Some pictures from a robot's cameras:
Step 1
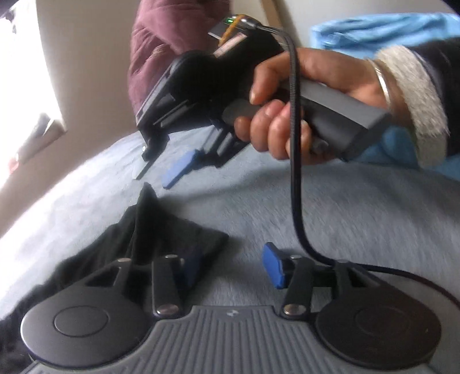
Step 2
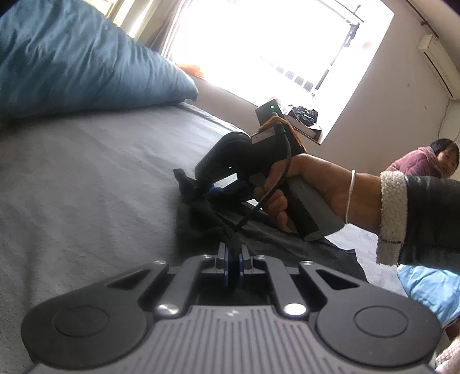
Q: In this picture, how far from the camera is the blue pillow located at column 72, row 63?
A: The depth is 26.0cm.
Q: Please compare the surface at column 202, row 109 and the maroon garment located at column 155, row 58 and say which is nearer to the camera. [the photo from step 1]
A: The surface at column 202, row 109 sits closer.
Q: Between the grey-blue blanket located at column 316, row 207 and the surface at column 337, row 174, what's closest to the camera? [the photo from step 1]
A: It looks like the grey-blue blanket located at column 316, row 207 is nearer.
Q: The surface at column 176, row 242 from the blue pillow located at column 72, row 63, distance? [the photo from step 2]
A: My estimate is 38.8cm.
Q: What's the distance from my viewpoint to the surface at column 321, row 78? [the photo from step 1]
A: The depth is 12.6cm.
